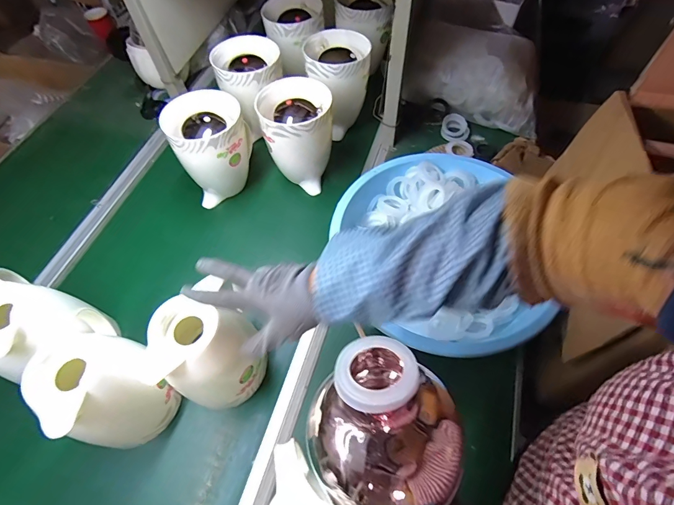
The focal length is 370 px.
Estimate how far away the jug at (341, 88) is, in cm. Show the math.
Opposite edges: (305, 40), (344, 136)
Physical span ≈ 24.8 cm
Apparent span = sqrt((344 - 305)^2 + (136 - 40)^2) = 104 px
Depth = focal length * physical span / apparent span = 370 * 24.8 / 104 = 88.2 cm
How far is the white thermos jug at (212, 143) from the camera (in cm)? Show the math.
Opposite edges: (186, 92), (240, 192)
Physical span ≈ 23.8 cm
Apparent span = sqrt((240 - 186)^2 + (192 - 92)^2) = 114 px
Depth = focal length * physical span / apparent span = 370 * 23.8 / 114 = 77.2 cm
